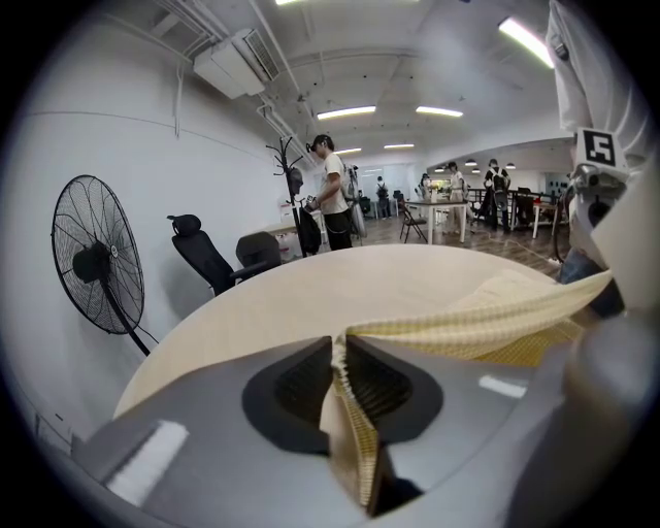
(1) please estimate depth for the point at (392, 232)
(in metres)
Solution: Somewhere near 3.780 metres.
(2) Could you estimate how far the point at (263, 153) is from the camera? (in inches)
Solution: Around 100.7 inches.
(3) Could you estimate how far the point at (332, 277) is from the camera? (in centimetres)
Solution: About 42.0 centimetres from the camera.
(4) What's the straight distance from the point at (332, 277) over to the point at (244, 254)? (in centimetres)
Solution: About 118.5 centimetres apart.
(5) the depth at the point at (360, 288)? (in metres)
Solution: Estimated at 0.349 metres.
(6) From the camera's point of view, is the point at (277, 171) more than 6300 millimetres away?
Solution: nope
